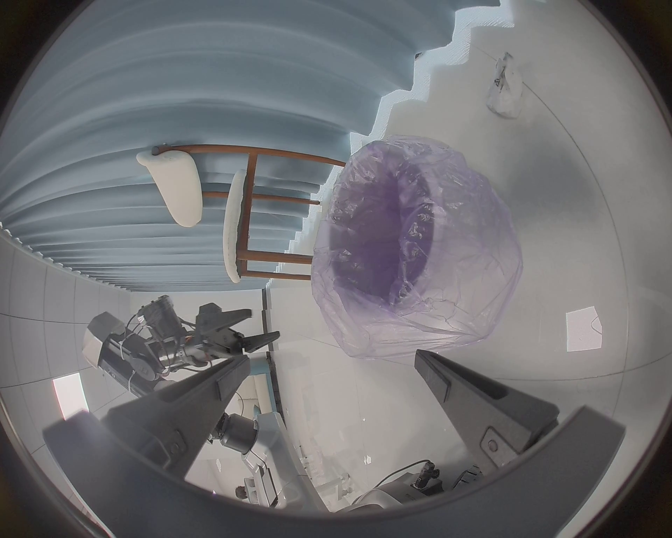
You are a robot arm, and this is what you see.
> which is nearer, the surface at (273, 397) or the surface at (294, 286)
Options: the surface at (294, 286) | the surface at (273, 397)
the surface at (294, 286)
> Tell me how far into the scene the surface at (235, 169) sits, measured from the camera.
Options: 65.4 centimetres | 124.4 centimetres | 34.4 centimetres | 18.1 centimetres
65.4 centimetres
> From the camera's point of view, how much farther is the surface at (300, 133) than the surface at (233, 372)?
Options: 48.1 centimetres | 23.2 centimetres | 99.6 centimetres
48.1 centimetres
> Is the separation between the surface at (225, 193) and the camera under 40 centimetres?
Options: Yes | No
No
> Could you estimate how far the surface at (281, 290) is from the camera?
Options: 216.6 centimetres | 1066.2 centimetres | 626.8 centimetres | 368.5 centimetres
216.6 centimetres
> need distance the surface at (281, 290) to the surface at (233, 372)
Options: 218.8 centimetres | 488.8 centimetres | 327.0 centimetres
218.8 centimetres
